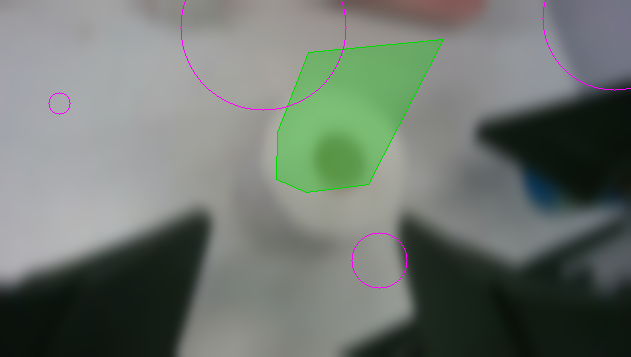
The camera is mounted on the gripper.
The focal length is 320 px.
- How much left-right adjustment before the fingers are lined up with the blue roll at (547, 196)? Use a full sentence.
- Measured left/right from the fingertips, the blue roll at (547, 196) sits 31.5 cm right.
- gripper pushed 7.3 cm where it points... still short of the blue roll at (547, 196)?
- Yes
